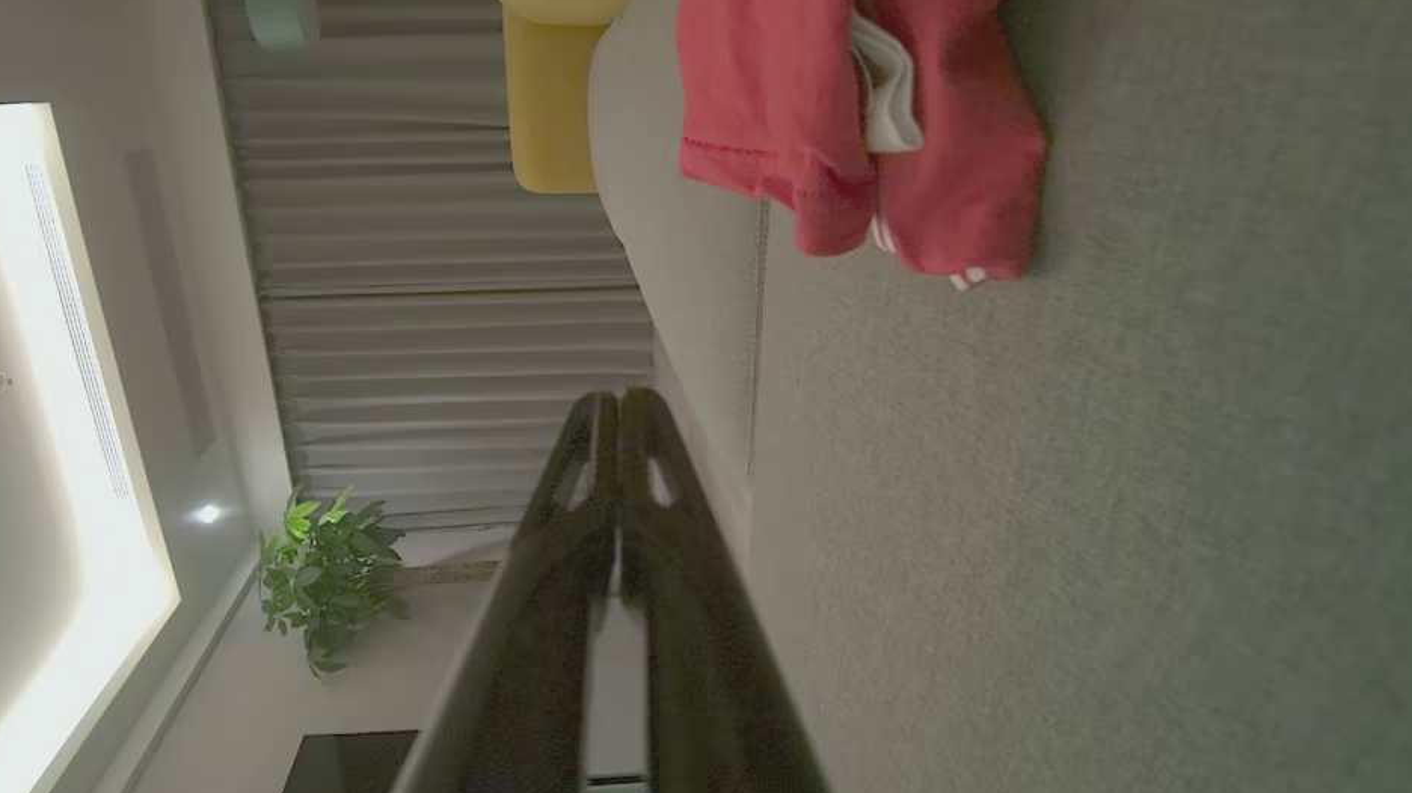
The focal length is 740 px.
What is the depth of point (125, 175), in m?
3.216
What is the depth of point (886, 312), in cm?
24.5
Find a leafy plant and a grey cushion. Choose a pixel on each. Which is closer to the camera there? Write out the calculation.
Leafy plant: at (332, 560), depth ≈ 341.8 cm
Grey cushion: at (688, 228), depth ≈ 71.8 cm
Depths: 71.8 < 341.8
Closer: grey cushion
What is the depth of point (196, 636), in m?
3.553
